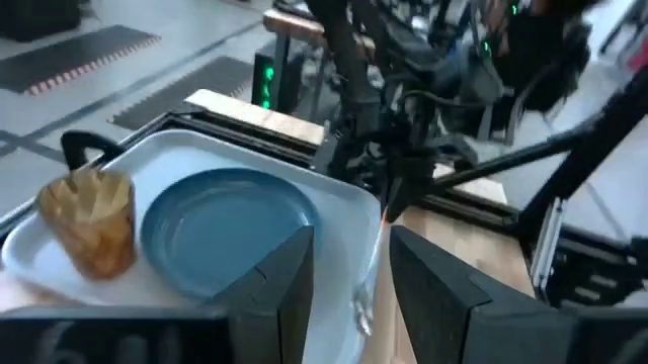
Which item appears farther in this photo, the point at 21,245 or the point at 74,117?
the point at 74,117

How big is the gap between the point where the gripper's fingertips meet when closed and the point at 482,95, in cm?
35.8

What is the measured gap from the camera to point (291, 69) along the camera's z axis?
6.227 ft

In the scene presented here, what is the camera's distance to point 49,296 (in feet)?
1.23

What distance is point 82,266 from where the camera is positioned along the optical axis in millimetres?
377

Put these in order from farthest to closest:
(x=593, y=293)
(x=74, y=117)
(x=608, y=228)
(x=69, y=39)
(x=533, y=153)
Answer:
1. (x=69, y=39)
2. (x=608, y=228)
3. (x=74, y=117)
4. (x=593, y=293)
5. (x=533, y=153)

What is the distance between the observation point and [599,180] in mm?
2701

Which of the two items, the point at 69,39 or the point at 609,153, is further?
the point at 69,39

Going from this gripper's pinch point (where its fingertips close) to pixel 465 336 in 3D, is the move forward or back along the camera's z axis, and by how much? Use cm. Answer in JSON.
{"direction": "back", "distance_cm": 4.9}

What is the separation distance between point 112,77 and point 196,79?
585mm

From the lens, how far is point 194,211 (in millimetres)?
504

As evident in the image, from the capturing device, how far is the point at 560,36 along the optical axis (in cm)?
153.8

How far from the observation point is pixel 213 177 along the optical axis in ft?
1.77

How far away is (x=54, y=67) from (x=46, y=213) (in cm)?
278.1

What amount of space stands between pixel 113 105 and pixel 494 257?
7.843ft

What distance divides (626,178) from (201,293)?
3.69 meters

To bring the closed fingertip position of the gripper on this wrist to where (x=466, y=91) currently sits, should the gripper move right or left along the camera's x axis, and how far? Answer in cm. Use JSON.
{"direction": "right", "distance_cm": 16.1}

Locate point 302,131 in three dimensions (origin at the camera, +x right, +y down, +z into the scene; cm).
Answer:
(-5.3, -11.8, 73.4)

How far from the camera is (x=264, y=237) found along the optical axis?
50.0 centimetres

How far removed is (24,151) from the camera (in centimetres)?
169.1

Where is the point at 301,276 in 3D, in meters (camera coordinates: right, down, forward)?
(-0.006, 0.021, 0.074)

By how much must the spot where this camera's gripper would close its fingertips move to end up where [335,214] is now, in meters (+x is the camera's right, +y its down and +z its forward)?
(0.006, 0.033, 0.460)

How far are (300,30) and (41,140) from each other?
1.54 meters

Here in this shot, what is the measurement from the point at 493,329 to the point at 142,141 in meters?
0.65

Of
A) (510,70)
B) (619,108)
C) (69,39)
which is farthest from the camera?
(69,39)

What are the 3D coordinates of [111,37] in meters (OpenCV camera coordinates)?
(-1.908, -1.308, 2.887)

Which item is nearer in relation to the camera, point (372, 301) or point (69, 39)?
point (372, 301)
